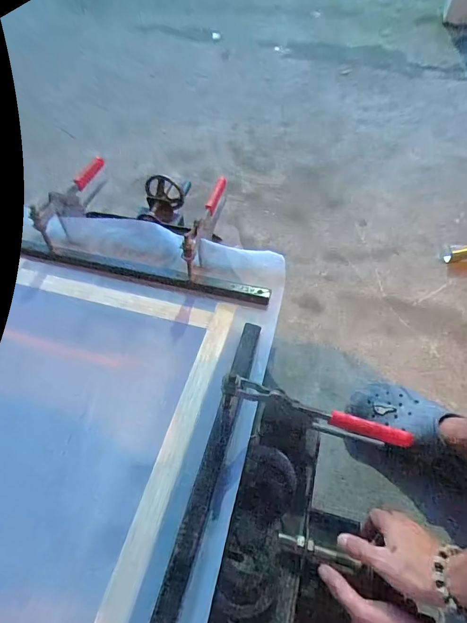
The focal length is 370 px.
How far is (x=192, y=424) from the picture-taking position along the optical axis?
56.8 cm

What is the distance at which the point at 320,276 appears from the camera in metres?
0.830

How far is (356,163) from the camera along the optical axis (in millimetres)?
1081

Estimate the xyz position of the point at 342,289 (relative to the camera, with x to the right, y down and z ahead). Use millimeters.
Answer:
(237, -47, 804)

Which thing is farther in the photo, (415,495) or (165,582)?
(415,495)

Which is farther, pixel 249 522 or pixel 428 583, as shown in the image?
pixel 249 522

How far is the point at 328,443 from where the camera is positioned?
2.023ft

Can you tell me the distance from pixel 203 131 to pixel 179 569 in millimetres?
1175

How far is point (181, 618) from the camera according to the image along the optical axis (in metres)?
0.425

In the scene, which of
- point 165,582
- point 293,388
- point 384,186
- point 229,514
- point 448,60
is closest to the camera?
point 165,582

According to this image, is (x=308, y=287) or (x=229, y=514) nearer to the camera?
(x=229, y=514)

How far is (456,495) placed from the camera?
554 mm

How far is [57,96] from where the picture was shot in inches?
49.97

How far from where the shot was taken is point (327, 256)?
85.8 cm

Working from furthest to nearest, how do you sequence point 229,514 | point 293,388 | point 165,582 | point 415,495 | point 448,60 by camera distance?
point 448,60
point 293,388
point 415,495
point 229,514
point 165,582

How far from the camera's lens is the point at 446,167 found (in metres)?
1.105

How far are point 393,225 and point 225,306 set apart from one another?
0.537 metres

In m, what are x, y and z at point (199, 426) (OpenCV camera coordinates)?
(-0.051, 0.174, 0.560)

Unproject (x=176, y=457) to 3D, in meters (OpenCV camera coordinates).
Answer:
(-0.084, 0.215, 0.547)

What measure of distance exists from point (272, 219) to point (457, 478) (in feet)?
2.193

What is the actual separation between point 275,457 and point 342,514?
139mm

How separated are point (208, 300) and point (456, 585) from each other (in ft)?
1.664

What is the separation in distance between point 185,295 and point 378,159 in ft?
2.534
